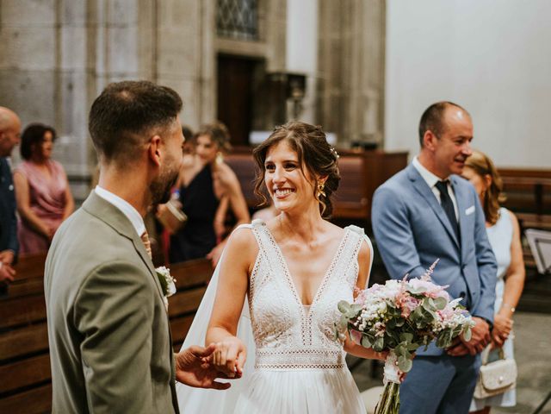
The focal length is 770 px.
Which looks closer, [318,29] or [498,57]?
[498,57]

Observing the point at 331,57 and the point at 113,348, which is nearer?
the point at 113,348

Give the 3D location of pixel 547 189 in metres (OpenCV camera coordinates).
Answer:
(3.68, -0.24, 10.45)

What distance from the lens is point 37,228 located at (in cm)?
624

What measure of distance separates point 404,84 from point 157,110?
1104 cm

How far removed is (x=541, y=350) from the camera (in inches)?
259

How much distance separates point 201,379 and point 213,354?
0.33 feet

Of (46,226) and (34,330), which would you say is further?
(46,226)

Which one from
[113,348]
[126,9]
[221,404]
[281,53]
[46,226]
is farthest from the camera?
[281,53]

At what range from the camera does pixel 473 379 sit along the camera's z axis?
3.39 meters

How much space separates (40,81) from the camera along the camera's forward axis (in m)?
9.02

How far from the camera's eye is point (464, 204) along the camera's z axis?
348cm

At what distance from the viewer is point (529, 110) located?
37.9 feet

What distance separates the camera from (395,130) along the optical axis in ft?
41.9

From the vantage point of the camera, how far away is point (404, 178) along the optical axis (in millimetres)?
3424

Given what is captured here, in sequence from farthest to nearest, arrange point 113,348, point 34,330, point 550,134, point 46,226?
point 550,134 > point 46,226 > point 34,330 > point 113,348

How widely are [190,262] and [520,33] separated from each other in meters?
8.19

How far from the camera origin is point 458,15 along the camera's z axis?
11.9 m

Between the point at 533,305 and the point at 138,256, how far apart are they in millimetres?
7202

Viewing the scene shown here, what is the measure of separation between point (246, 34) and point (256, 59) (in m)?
0.45

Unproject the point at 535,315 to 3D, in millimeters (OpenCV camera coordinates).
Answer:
(2633, 1096, 7816)

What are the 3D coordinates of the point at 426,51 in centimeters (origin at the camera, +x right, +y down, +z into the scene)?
(238, -245, 1212)

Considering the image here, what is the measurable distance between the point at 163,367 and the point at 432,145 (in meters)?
2.05
